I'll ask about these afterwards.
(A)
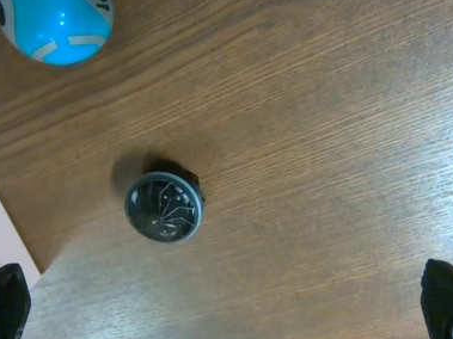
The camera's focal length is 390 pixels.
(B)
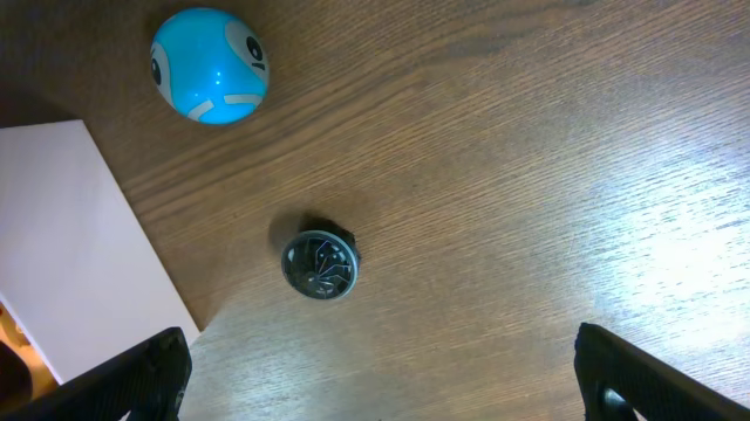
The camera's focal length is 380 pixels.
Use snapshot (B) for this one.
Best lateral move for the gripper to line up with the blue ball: left.
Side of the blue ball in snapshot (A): left.
